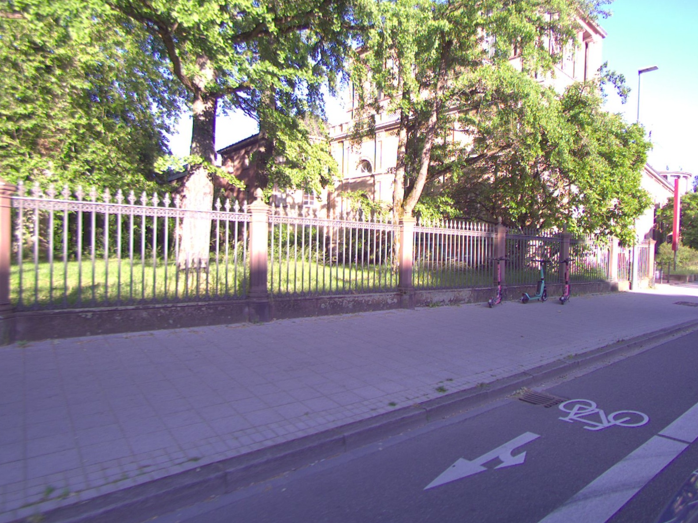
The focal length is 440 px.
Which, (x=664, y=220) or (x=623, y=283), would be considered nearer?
(x=623, y=283)

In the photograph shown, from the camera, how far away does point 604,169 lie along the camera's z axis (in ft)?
46.9

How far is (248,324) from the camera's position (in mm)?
7349

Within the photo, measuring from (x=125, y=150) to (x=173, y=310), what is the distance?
77.1 feet

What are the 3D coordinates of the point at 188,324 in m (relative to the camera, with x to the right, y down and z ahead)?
(-2.59, 0.97, 7.11)

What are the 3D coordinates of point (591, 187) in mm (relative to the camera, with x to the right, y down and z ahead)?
(8118, -2401, 14483)

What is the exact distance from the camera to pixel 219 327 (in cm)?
709

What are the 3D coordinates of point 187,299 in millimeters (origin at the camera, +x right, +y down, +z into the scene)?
(-2636, 601, 7207)

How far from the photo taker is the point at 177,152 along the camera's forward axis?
9.53 meters

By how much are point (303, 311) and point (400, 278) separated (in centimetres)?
270

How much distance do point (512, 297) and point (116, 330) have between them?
32.4ft

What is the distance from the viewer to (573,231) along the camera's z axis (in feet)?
50.3

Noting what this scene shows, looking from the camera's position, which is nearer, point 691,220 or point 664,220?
point 691,220

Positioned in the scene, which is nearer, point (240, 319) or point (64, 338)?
point (64, 338)

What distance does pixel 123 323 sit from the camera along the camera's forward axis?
21.5 ft

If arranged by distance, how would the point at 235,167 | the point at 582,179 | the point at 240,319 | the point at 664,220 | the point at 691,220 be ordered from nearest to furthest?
the point at 240,319, the point at 582,179, the point at 235,167, the point at 691,220, the point at 664,220

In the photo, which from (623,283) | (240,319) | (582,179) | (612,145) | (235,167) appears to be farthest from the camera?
(235,167)

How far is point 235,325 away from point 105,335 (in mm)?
1859

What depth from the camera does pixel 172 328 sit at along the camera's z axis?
682 cm

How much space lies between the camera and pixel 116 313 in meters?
6.51

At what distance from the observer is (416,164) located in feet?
51.1

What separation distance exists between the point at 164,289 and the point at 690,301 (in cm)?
1578

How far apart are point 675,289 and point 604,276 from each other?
3.78 metres
